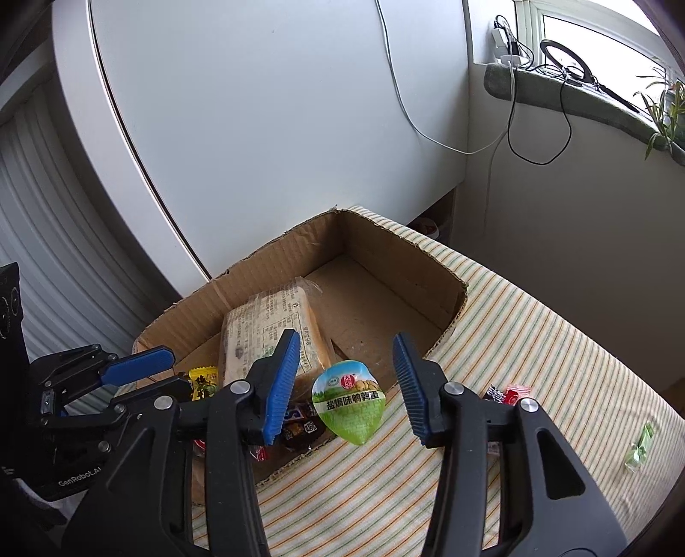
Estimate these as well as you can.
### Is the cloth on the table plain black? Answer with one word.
No

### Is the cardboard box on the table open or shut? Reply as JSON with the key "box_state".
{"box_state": "open"}

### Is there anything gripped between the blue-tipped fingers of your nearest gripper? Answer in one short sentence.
No, the fingers are open and don't appear to be gripping anything.

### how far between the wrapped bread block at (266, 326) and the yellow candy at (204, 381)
0.077 m.

